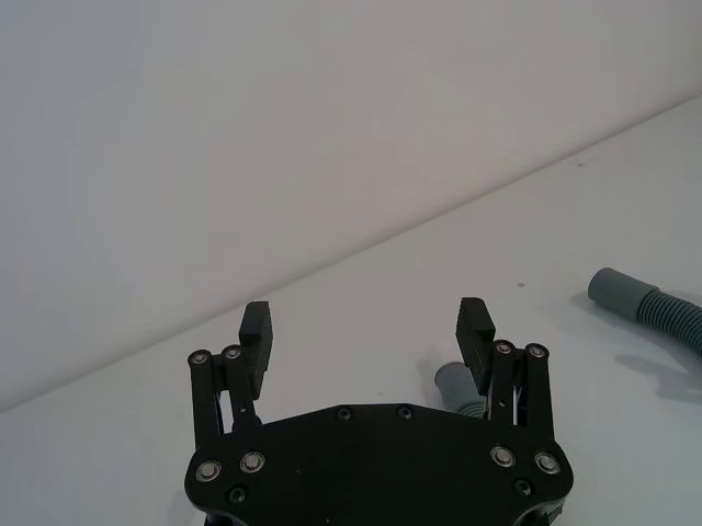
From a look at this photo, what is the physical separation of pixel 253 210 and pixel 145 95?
13.5cm

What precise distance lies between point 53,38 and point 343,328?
0.298 m

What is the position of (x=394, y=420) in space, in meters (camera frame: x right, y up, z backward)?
(0.011, -0.040, -0.111)

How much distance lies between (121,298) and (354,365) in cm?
22.3

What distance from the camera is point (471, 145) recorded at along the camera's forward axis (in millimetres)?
493

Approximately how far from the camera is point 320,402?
319 mm

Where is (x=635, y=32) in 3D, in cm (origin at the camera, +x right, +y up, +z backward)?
(35.2, 28.6, -52.7)

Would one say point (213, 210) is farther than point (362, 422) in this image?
Yes

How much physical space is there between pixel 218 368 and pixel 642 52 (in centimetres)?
65.6

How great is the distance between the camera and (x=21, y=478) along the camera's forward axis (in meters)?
0.297

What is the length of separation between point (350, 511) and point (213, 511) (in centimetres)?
2.9

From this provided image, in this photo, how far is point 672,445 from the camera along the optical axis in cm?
23.5

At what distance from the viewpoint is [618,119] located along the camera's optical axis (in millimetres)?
582

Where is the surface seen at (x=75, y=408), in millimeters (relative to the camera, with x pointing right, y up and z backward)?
(-224, -117, -348)

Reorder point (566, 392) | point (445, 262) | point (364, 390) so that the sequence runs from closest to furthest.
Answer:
point (566, 392)
point (364, 390)
point (445, 262)

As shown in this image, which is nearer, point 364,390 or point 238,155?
point 364,390

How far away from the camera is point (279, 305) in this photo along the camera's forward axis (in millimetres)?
434

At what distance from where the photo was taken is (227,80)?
34.2 centimetres

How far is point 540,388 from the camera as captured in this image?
132 mm

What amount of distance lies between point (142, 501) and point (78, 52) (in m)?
0.299

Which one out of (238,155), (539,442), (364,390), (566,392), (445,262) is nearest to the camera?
(539,442)

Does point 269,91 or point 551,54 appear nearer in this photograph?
point 269,91

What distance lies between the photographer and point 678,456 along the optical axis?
230 mm
